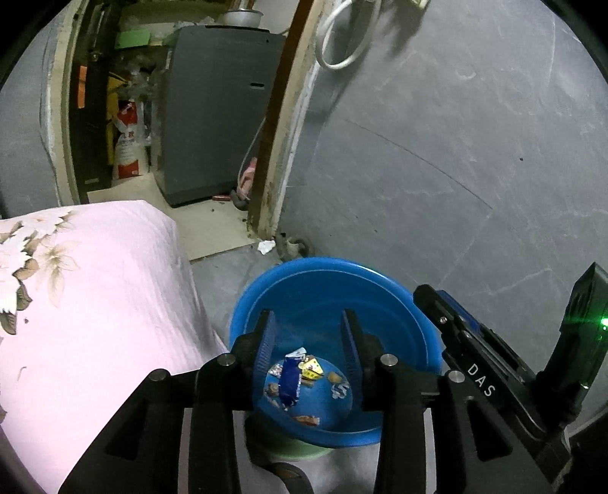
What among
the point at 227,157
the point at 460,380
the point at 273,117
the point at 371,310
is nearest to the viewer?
the point at 460,380

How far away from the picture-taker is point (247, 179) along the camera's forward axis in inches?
41.31

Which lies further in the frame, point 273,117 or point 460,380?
point 273,117

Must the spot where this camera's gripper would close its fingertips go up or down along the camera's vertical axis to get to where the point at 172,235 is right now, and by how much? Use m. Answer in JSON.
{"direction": "up", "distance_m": 0.058}

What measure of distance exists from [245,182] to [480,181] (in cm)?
96.7

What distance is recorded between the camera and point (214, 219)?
3.283 feet

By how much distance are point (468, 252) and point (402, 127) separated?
35.7 cm

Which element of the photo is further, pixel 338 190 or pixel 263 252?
pixel 263 252

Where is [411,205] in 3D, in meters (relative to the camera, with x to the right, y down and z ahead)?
(0.280, -0.132, 0.558)

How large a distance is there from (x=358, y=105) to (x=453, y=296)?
60.4 cm

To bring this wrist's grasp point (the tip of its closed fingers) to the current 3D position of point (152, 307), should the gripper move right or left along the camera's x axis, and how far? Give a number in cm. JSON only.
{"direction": "left", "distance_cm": 10.2}

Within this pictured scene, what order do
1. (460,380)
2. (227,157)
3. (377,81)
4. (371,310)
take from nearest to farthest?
(460,380) → (371,310) → (377,81) → (227,157)

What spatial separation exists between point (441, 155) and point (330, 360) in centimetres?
54.2

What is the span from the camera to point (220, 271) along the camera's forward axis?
0.81m

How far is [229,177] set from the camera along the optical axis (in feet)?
3.47

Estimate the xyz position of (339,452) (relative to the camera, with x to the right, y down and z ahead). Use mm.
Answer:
(91, 511, 444)

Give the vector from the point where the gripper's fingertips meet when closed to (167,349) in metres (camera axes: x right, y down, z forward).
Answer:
(-0.082, 0.020, -0.017)

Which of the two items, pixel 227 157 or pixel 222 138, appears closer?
pixel 222 138

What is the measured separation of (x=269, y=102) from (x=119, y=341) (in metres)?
0.82

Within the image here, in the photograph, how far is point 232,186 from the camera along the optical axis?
1.10 m

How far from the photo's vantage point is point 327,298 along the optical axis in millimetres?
386

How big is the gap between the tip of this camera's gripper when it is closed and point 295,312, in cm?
26.4

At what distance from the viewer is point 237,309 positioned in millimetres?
255

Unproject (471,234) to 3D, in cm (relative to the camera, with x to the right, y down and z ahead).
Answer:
(38.8, -5.0, 44.4)

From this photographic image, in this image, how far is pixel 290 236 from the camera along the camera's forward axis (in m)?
1.00

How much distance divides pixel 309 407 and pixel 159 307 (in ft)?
1.32

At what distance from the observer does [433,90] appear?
1.303 ft
